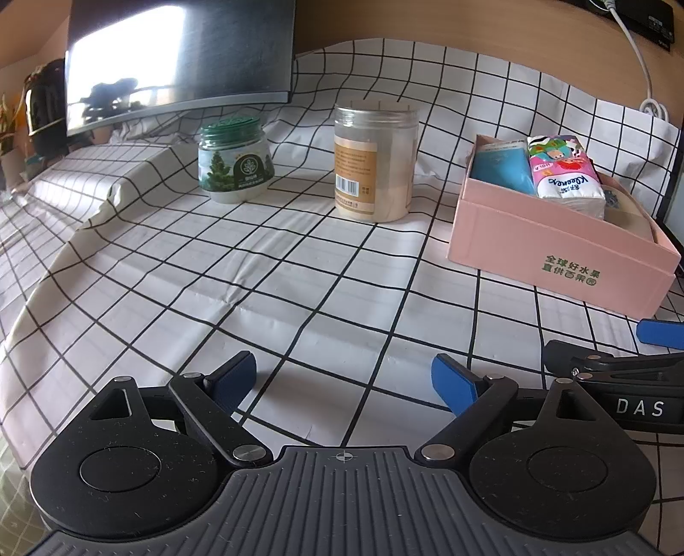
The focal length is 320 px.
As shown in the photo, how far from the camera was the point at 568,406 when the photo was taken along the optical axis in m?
0.075

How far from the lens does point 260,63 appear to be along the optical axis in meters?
0.316

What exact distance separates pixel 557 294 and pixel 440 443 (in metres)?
0.219

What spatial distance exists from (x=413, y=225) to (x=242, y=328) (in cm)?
18.1

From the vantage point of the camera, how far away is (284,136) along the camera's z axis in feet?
1.395

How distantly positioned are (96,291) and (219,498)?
0.273m

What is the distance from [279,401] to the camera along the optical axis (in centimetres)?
16.2

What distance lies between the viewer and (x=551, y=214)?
0.611ft

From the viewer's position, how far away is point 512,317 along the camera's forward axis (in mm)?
204

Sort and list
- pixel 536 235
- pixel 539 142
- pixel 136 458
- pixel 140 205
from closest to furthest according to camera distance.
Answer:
pixel 136 458 → pixel 536 235 → pixel 539 142 → pixel 140 205

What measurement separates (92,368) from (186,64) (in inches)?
16.39

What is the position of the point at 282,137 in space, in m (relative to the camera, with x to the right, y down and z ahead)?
(-0.089, -0.215, 0.425)

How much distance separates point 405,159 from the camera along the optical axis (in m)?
0.255

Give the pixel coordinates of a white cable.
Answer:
(641, 64)

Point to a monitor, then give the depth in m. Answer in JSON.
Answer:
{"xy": [180, 64], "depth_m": 0.338}

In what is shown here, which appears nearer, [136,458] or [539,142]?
[136,458]

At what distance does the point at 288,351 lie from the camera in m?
0.189

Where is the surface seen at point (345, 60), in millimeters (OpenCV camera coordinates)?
(3, -343, 400)

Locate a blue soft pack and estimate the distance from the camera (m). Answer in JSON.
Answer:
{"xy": [500, 169], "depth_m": 0.260}

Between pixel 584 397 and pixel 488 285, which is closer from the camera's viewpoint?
pixel 584 397

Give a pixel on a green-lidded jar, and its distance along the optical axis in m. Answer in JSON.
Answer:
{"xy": [235, 165], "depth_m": 0.301}
